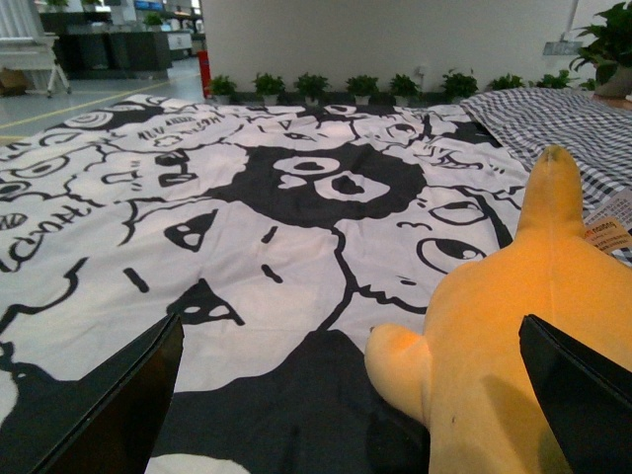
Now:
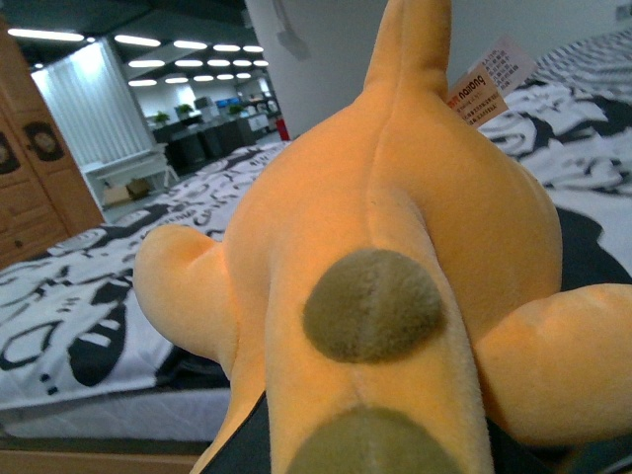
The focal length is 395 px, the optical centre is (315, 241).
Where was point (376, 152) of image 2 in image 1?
moved
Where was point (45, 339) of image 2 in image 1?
out of view
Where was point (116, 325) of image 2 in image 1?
out of view
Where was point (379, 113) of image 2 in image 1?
moved
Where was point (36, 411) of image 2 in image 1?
out of view
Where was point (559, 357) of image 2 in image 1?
out of view
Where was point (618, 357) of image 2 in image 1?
out of view
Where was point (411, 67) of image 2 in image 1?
moved
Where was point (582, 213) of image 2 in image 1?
out of view
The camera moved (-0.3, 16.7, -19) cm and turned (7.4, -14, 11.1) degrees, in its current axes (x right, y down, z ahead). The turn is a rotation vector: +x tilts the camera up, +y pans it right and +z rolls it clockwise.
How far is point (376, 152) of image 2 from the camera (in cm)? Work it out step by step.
In image 1: it moved, so can't triangulate
Depth by eye ≈ 11.2 cm
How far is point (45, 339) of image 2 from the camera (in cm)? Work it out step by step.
In image 1: out of view, so can't triangulate
Depth by eye ≈ 43.6 cm
